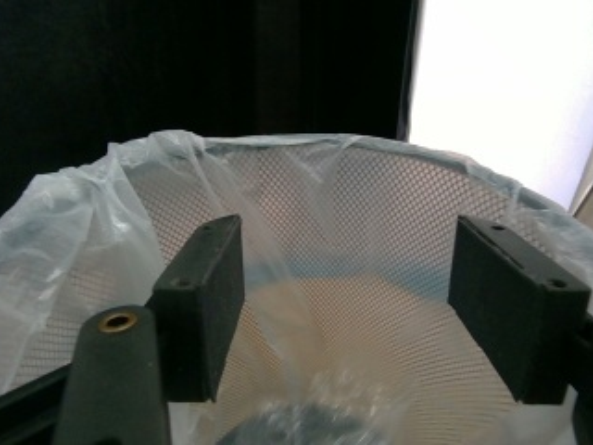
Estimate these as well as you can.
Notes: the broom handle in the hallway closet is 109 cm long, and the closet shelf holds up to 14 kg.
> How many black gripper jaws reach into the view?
There are two black gripper jaws.
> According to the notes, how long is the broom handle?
The broom handle is 109 cm long.
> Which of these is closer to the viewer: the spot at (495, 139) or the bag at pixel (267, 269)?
the bag at pixel (267, 269)
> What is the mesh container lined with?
A thin see-through plastic bag is inside the mesh container.
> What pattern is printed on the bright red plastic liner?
The liner is clear, not red.
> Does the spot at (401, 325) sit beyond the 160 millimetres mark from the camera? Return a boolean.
true
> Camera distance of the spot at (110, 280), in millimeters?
194 millimetres
